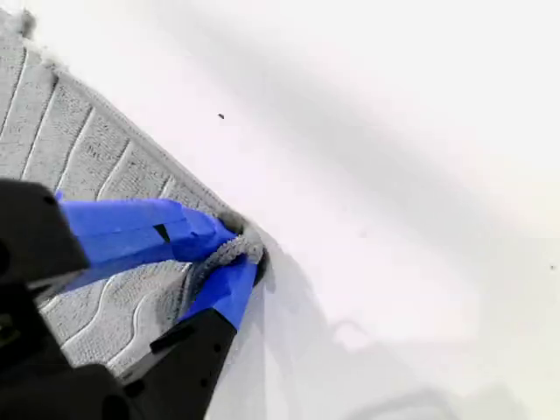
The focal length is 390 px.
<question>i need the depth for the surface at (x=165, y=33)
A rough figure will do. Reply in plain English.</question>
<answer>About 15 cm from the camera.</answer>
<question>Depth estimate for the surface at (x=297, y=123), please. A rough figure will do. Reply in plain English.</question>
<answer>13 cm or so.</answer>
<question>What's the distance from my viewpoint to the surface at (x=456, y=375)? A rough figure will do. Reply in plain English.</question>
<answer>Close to 12 cm.</answer>
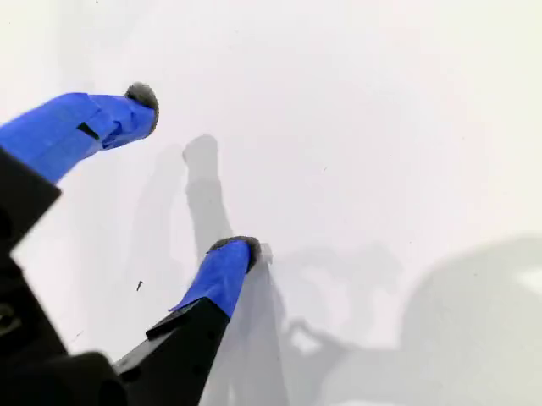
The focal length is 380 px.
<question>i need the depth for the surface at (x=385, y=36)
A rough figure will do. Reply in plain English.</question>
<answer>About 14 cm from the camera.</answer>
<question>Depth estimate for the surface at (x=259, y=272), please. A rough figure will do. Reply in plain English.</question>
<answer>16 cm or so.</answer>
<question>What's the distance from my viewpoint to the surface at (x=302, y=200)? A rough figure will do. Reply in plain English.</question>
<answer>Close to 15 cm.</answer>
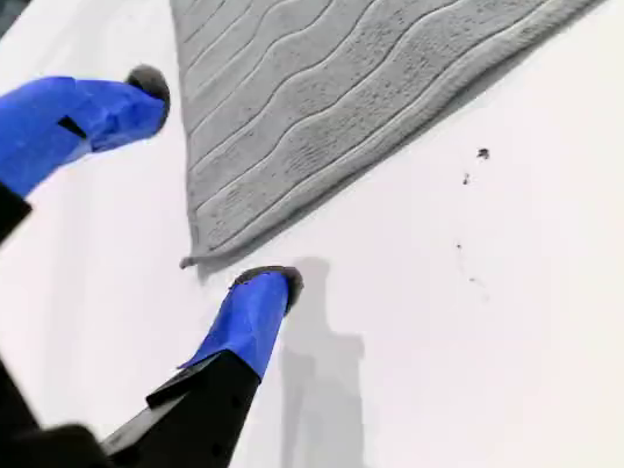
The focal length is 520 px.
<question>i need the depth for the surface at (x=485, y=168)
A rough figure will do. Reply in plain English.</question>
<answer>About 17 cm from the camera.</answer>
<question>Depth estimate for the surface at (x=271, y=429), please. A rough figure will do. Reply in plain English.</question>
<answer>19 cm or so.</answer>
<question>What's the distance from my viewpoint to the surface at (x=284, y=260)? A rough figure will do. Reply in plain English.</question>
<answer>Close to 22 cm.</answer>
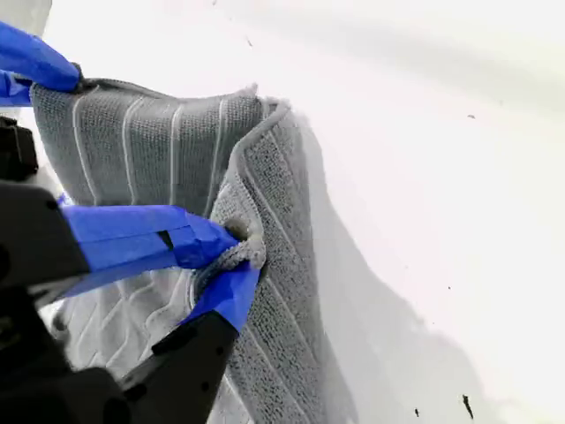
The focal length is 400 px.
<question>i need the depth for the surface at (x=413, y=321)
A rough figure will do. Reply in plain English.</question>
<answer>About 19 cm from the camera.</answer>
<question>Depth estimate for the surface at (x=393, y=71), please. A rough figure will do. Reply in plain English.</question>
<answer>21 cm or so.</answer>
<question>What's the distance from my viewpoint to the surface at (x=349, y=331)? A rough figure will do. Reply in plain English.</question>
<answer>Close to 22 cm.</answer>
